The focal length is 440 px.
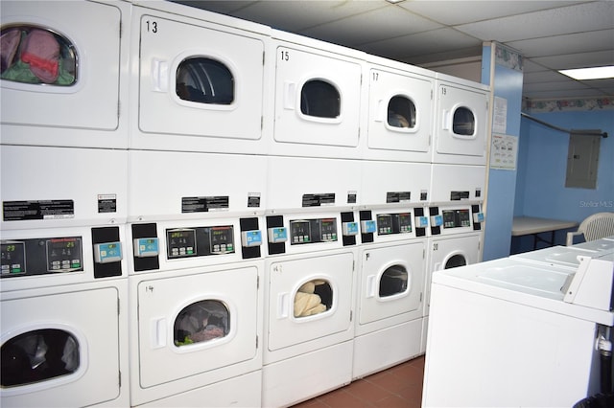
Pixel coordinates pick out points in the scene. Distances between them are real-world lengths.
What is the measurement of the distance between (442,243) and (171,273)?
2.30 meters

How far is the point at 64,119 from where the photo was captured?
1811mm

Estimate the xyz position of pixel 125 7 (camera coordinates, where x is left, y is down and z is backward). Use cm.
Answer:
(79, -86, -192)

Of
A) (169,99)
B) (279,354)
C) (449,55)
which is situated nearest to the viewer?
(169,99)

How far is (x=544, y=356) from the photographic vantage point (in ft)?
5.40

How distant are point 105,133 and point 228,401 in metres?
1.54

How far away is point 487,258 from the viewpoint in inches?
163

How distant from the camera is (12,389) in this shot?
5.78 feet

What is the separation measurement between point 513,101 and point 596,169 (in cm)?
301

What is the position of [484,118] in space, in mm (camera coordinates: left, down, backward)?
(-1569, -757, -3891)

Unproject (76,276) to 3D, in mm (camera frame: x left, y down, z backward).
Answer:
(983, 309, -1880)

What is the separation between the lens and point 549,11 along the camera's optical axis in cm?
303

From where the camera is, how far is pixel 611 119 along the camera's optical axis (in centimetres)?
621

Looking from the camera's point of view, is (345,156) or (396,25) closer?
(345,156)

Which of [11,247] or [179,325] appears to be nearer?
[11,247]

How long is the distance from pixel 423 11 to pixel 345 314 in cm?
218

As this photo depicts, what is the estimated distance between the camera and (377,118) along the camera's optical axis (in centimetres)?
302

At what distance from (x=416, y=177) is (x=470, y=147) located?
75 cm

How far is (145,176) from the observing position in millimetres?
2051

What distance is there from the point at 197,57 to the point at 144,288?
1.15 m

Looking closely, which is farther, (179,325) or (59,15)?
(179,325)

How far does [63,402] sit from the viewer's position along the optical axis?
189 centimetres

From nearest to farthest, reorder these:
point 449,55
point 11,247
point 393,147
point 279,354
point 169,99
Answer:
point 11,247 → point 169,99 → point 279,354 → point 393,147 → point 449,55
